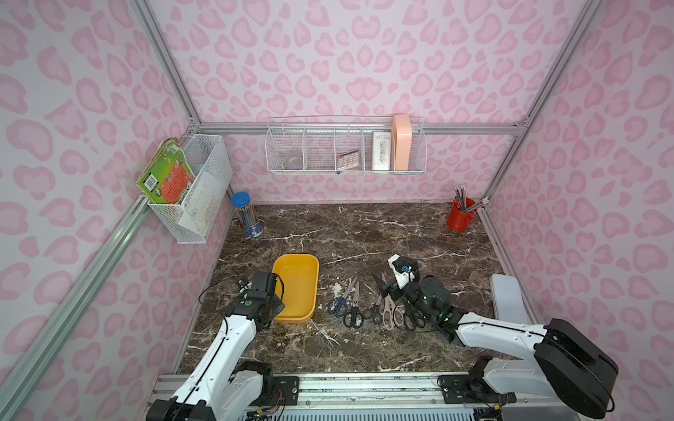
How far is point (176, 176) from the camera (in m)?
0.769
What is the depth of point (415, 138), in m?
0.981
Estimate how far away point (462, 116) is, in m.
0.962
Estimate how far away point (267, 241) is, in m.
1.105
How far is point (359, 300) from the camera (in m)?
0.925
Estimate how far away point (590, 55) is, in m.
0.734
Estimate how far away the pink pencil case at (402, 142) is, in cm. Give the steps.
Opposite edges: (402, 114), (402, 171)
Real size ≈ 18.6 cm
Apparent size = 171 − 114 = 57 px
Focal length ≈ 260 px
Depth = focal length × real size / apparent size = 260 × 18.6 / 57 = 84.8 cm
